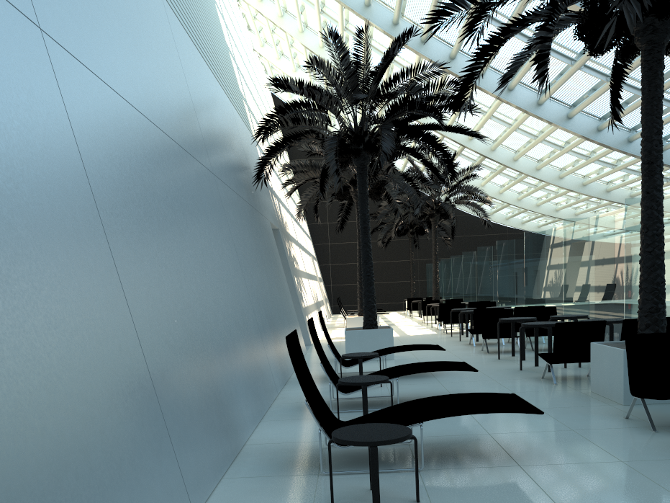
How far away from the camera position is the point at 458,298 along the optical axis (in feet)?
82.0

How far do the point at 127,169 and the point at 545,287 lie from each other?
1258cm

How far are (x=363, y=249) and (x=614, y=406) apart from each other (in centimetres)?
718

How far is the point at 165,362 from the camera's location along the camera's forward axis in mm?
4473

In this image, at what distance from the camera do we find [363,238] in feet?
44.4

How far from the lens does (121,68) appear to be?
592 cm

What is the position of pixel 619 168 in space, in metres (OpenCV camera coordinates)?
(9.58, -2.69, 22.10)

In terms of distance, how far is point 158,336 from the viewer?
452 centimetres

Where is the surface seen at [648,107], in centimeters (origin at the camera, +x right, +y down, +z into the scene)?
(366, -163, 780)

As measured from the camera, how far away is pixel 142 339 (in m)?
4.18

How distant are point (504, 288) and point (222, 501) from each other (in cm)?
1522

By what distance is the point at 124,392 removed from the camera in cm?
358

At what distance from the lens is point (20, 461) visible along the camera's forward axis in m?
2.36

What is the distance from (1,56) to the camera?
3.52 m

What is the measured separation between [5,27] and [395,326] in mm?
20476

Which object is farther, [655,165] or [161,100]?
[655,165]

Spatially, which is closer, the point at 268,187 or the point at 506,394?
the point at 506,394

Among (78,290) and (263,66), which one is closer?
(78,290)

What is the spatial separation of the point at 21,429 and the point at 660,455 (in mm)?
4798

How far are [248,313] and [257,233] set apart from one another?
3.98 metres

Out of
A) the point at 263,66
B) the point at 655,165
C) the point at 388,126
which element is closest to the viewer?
the point at 655,165

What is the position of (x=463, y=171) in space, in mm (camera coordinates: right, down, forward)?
(5146, -3138, 26350)

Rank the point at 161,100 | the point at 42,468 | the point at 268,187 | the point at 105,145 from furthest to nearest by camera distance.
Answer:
the point at 268,187
the point at 161,100
the point at 105,145
the point at 42,468
